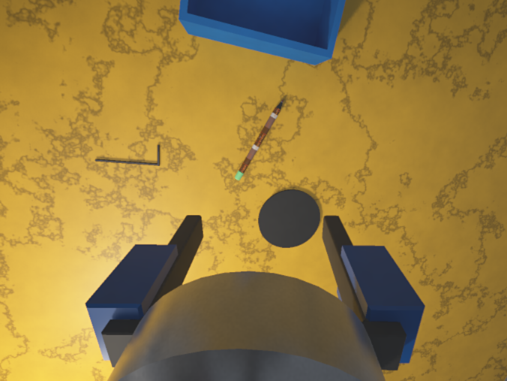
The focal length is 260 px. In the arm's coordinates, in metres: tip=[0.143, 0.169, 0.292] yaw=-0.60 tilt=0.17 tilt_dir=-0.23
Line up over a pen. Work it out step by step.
Pen: pixel (259, 141)
Going straight down, the gripper lands at: (244, 156)
Gap right in the image: about 0.020 m
Gap up in the image: about 0.022 m
Image right, in the arm's axes = (cos(yaw), sin(yaw)) = (cos(-0.60), sin(-0.60)) = (0.825, -0.565)
Image up, in the arm's axes = (-sin(yaw), cos(yaw)) = (0.565, 0.825)
Move = gap right * image right + gap up * image up = 0.020 * (0.825, -0.565) + 0.022 * (0.565, 0.825) = (0.029, 0.007) m
Goal = tip + move = (0.143, 0.169) + (0.029, 0.007) = (0.172, 0.176) m
Length of the move = sqrt(0.029^2 + 0.007^2) = 0.030 m
Lined up to begin with (within 0.02 m)? 0.030 >= 0.02, so no
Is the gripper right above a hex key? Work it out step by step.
Hex key: pixel (135, 162)
Going straight down, the gripper lands at: (244, 156)
Gap right in the image: about -0.149 m
Gap up in the image: about -0.003 m
Image right, in the arm's axes = (cos(yaw), sin(yaw)) = (cos(-0.60), sin(-0.60)) = (0.825, -0.565)
Image up, in the arm's axes = (-sin(yaw), cos(yaw)) = (0.565, 0.825)
Move = gap right * image right + gap up * image up = -0.149 * (0.825, -0.565) + (-0.003) * (0.565, 0.825) = (-0.125, 0.082) m
Goal = tip + move = (0.143, 0.169) + (-0.125, 0.082) = (0.018, 0.251) m
Length of the move = sqrt((-0.125)^2 + 0.082^2) = 0.149 m
Lined up (within 0.02 m)? 0.149 >= 0.02, so no
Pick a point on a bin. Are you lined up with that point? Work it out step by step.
Bin: pixel (267, 12)
Going straight down, the gripper lands at: (244, 156)
Gap right in the image: about 0.033 m
Gap up in the image: about 0.182 m
Image right, in the arm's axes = (cos(yaw), sin(yaw)) = (cos(-0.60), sin(-0.60)) = (0.825, -0.565)
Image up, in the arm's axes = (-sin(yaw), cos(yaw)) = (0.565, 0.825)
Move = gap right * image right + gap up * image up = 0.033 * (0.825, -0.565) + 0.182 * (0.565, 0.825) = (0.130, 0.132) m
Goal = tip + move = (0.143, 0.169) + (0.130, 0.132) = (0.273, 0.301) m
Length of the move = sqrt(0.130^2 + 0.132^2) = 0.185 m
Lined up (within 0.02 m)? 0.185 >= 0.02, so no
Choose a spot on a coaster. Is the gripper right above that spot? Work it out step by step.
Coaster: pixel (289, 219)
Going straight down, the gripper lands at: (244, 156)
Gap right in the image: about 0.067 m
Gap up in the image: about -0.103 m
Image right, in the arm's axes = (cos(yaw), sin(yaw)) = (cos(-0.60), sin(-0.60)) = (0.825, -0.565)
Image up, in the arm's axes = (-sin(yaw), cos(yaw)) = (0.565, 0.825)
Move = gap right * image right + gap up * image up = 0.067 * (0.825, -0.565) + (-0.103) * (0.565, 0.825) = (-0.003, -0.123) m
Goal = tip + move = (0.143, 0.169) + (-0.003, -0.123) = (0.140, 0.046) m
Length of the move = sqrt((-0.003)^2 + (-0.123)^2) = 0.123 m
Lined up (within 0.02 m)? 0.123 >= 0.02, so no
